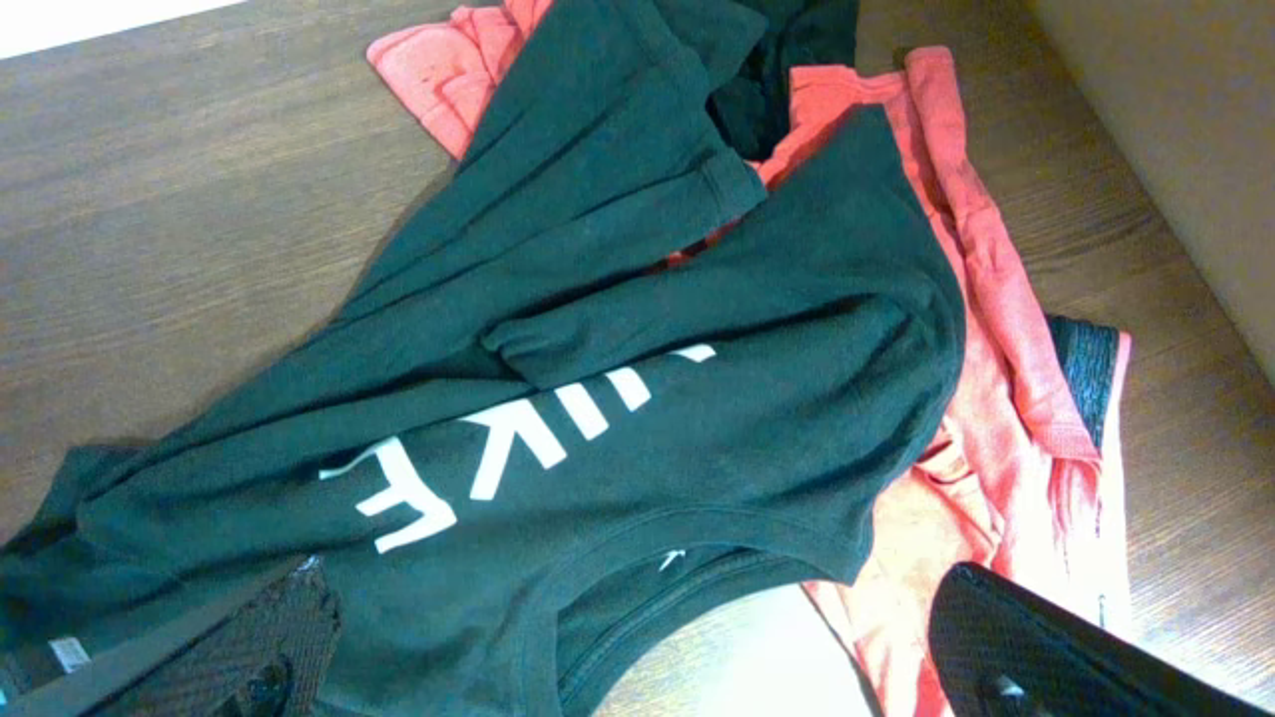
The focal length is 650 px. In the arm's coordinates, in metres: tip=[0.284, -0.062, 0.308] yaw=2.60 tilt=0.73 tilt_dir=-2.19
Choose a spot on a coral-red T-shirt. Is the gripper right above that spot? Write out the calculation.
Coral-red T-shirt: pixel (989, 299)
Going straight down, the gripper lands at: (598, 566)
Gap right in the image ~ 0.258 m
Gap up in the image ~ 0.172 m
Image right, in the arm's axes = (cos(yaw), sin(yaw)) = (cos(2.60), sin(2.60)) = (-0.857, 0.516)
Image up, in the arm's axes = (-sin(yaw), cos(yaw)) = (-0.516, -0.857)
Move = gap right * image right + gap up * image up = 0.258 * (-0.857, 0.516) + 0.172 * (-0.516, -0.857) = (-0.310, -0.014) m
Goal = tip + move = (0.284, -0.062) + (-0.310, -0.014) = (-0.026, -0.076) m
Length of the move = sqrt((-0.310)**2 + (-0.014)**2) = 0.310 m
Lined up (within 0.02 m)? 0.310 >= 0.02, so no
